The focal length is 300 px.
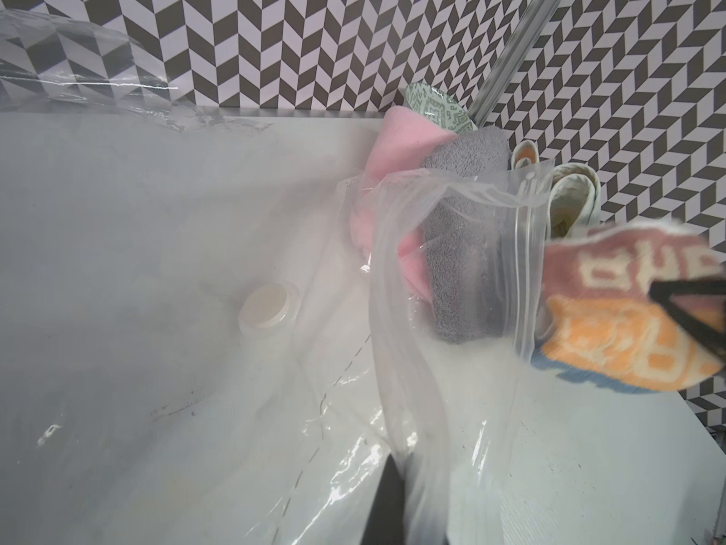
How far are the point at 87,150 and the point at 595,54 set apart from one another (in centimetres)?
73.3

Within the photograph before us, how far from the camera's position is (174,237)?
29.1 centimetres

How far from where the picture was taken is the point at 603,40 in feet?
1.634

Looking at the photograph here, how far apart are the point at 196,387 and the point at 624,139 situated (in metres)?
0.693

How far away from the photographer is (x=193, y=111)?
382 millimetres

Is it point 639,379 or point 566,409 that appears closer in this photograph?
point 639,379

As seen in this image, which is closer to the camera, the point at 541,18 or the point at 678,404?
the point at 678,404

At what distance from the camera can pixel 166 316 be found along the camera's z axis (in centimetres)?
25.5

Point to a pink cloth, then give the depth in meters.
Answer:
[398,142], 0.367 meters

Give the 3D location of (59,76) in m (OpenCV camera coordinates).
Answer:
(-0.282, -0.170, 0.302)

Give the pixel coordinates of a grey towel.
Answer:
(465, 265)

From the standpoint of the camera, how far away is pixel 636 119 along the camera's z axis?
48.3 centimetres

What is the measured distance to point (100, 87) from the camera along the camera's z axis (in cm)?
32.1

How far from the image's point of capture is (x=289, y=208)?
0.362 metres

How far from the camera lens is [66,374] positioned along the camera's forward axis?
215mm

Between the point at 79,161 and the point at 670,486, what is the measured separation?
74.7 centimetres

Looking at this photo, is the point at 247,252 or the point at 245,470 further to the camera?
the point at 247,252

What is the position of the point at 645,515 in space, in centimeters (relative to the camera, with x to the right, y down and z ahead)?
(32.7, 26.3, 32.8)

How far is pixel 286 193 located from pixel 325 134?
14.4 centimetres
